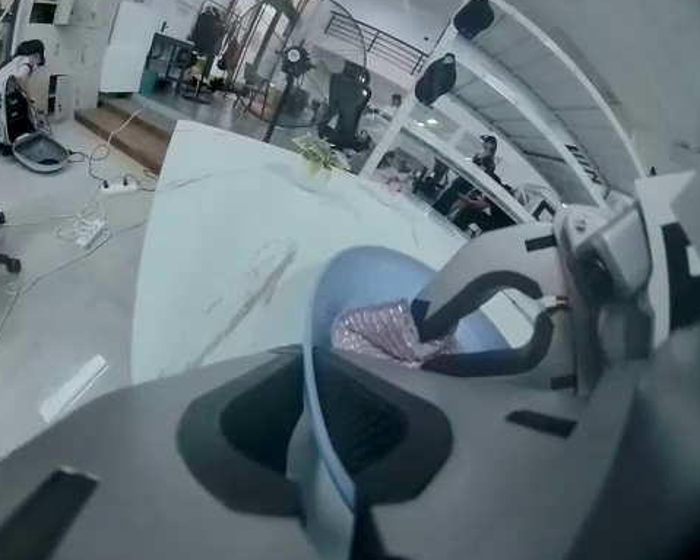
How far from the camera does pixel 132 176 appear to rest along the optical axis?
0.917 m

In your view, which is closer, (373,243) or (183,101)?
(373,243)

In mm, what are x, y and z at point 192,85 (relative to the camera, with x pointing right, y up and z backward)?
(-2278, 2901, -1956)

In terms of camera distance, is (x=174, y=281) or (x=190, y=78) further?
(x=190, y=78)

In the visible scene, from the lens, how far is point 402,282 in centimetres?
23.1

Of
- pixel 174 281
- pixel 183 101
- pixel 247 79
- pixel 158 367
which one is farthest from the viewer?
pixel 247 79

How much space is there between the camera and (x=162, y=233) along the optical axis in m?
0.118

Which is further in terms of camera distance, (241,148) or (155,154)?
(155,154)

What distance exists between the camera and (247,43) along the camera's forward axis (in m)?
1.988

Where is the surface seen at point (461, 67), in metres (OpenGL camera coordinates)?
(0.620, 1.008, -0.768)

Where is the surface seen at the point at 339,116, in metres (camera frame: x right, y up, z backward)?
(-0.044, 1.622, -1.834)

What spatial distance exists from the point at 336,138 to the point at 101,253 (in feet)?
7.237

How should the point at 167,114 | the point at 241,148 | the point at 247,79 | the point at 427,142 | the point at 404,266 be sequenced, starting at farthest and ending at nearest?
the point at 247,79, the point at 167,114, the point at 427,142, the point at 241,148, the point at 404,266

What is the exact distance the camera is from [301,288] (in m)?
0.167

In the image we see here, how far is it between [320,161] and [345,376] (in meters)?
0.279

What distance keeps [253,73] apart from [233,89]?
436 millimetres

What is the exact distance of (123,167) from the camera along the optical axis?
89.7cm

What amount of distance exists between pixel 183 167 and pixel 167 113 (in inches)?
95.78

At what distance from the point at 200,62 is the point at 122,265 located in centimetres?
346.6

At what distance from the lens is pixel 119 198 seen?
2.630ft

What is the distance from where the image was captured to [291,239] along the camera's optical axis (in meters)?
0.203

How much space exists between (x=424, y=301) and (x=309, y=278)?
0.091 meters

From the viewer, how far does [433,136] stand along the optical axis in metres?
0.951
